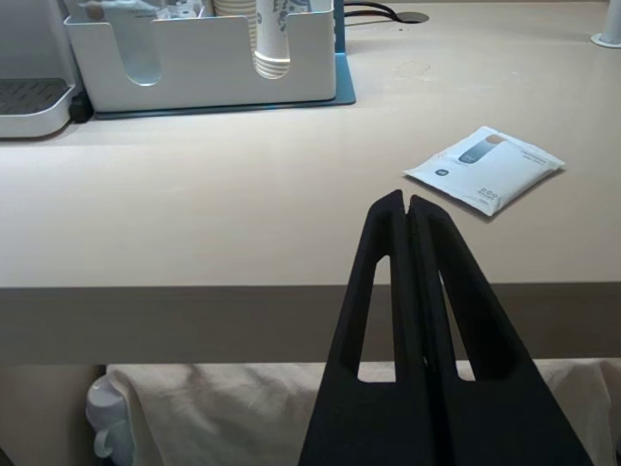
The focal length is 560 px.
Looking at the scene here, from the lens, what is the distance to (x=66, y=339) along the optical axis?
0.484m

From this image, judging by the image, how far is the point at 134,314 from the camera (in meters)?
0.455

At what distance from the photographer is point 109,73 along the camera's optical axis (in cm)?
62.7

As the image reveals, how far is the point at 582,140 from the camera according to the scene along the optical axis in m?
0.563

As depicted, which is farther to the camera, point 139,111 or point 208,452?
point 208,452

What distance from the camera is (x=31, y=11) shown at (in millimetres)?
635

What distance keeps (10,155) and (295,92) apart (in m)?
0.305

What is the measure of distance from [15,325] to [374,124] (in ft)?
1.285

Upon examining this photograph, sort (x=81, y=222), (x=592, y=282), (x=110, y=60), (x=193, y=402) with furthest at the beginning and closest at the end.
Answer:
(x=193, y=402) → (x=110, y=60) → (x=81, y=222) → (x=592, y=282)

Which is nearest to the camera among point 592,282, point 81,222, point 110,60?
point 592,282

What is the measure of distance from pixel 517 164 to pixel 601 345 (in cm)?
18.1

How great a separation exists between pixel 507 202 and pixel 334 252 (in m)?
0.166

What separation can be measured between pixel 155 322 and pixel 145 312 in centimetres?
1.3

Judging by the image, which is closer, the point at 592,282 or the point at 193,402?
the point at 592,282

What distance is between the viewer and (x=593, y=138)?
565 millimetres

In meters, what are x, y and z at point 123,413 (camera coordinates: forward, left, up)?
(0.753, 0.244, -0.237)

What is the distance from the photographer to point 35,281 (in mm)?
448

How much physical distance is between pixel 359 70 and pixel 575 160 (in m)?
0.312

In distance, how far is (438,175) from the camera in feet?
1.689

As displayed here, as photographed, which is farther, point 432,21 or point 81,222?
point 432,21

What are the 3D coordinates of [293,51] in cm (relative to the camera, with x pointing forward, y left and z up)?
(61.6, 1.8, 19.8)

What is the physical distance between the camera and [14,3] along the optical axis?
632 mm

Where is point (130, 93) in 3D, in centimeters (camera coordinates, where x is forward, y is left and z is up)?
(64.2, 19.9, 15.5)
